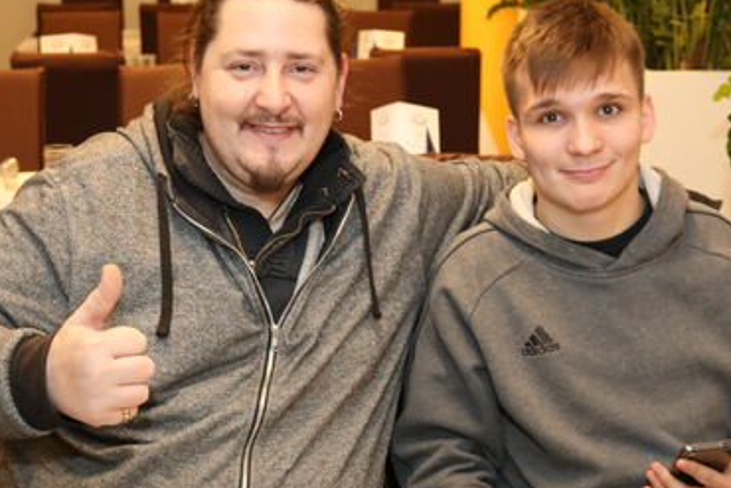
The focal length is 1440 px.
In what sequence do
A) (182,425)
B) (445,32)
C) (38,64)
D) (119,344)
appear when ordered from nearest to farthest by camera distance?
(119,344)
(182,425)
(38,64)
(445,32)

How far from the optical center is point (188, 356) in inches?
74.4

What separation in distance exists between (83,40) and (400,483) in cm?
524

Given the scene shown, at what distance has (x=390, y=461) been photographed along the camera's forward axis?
2071 mm

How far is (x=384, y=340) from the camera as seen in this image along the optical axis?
1.99 metres

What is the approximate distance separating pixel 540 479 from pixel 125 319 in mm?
601

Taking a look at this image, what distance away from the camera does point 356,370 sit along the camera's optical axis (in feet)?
6.41

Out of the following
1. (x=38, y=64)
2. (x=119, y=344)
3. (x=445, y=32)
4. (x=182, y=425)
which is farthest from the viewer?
(x=445, y=32)

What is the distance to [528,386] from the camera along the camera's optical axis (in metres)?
1.92

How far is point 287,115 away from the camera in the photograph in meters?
1.92

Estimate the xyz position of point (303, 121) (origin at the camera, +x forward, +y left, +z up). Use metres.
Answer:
(1.93, 0.08, 0.16)

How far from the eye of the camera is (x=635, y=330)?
1.95 m

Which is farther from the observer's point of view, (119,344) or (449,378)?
(449,378)

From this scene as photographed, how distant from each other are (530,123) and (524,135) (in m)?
0.02

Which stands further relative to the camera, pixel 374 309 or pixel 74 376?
pixel 374 309

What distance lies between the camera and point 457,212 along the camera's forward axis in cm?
222

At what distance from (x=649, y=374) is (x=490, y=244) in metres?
0.28

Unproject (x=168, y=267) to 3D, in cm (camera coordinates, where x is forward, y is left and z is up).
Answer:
(190, 26, -3)

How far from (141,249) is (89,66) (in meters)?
4.17

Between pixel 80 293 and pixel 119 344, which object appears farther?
pixel 80 293

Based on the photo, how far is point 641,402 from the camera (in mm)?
1933

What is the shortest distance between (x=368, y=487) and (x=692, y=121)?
2.47 metres

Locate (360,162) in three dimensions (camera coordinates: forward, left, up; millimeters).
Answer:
(2074, 7, 116)
